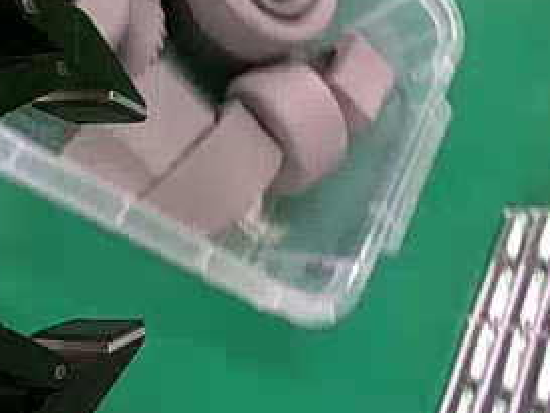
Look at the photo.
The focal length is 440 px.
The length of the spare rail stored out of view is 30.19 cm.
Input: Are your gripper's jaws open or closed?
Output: Open
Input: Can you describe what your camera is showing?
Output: Your open gripper is near a clear plastic container holding several pinkish-gray parts on a green surface, with part of a shiny metallic-looking object at the right.
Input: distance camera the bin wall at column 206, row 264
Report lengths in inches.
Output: Estimated at 9.2 inches.
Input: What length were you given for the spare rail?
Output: The spare rail is 30.19 cm long.
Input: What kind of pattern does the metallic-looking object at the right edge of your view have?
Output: Rows of repeated rounded shapes
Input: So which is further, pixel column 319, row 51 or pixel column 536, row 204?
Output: I'd go with pixel column 536, row 204.
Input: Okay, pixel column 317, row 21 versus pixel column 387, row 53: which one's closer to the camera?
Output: It looks like pixel column 317, row 21 is nearer.
